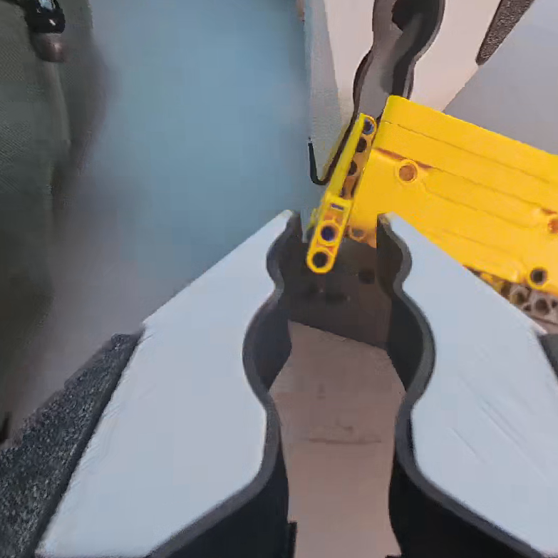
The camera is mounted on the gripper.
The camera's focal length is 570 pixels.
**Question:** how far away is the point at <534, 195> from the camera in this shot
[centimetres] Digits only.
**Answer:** 16.0

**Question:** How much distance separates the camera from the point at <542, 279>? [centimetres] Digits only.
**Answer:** 16.1

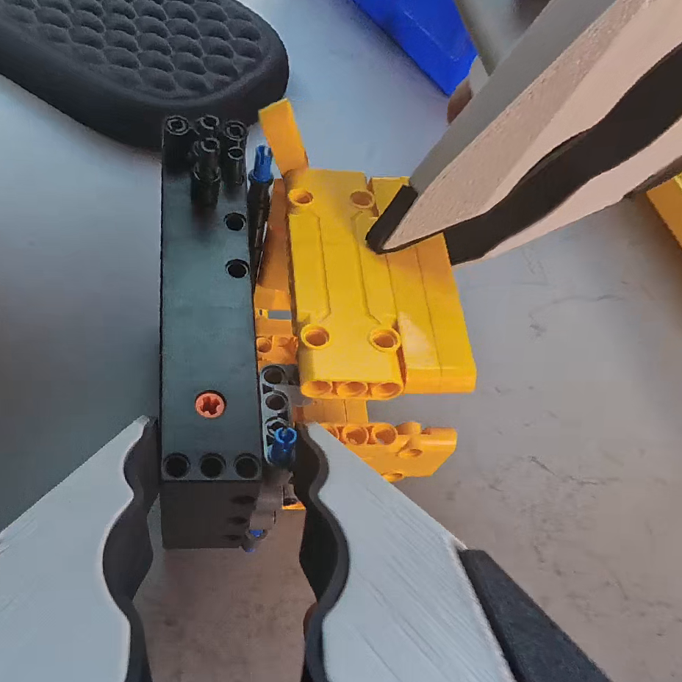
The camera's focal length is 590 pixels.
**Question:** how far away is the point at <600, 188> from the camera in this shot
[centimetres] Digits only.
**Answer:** 18.0

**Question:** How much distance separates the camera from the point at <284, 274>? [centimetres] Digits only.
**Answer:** 17.3

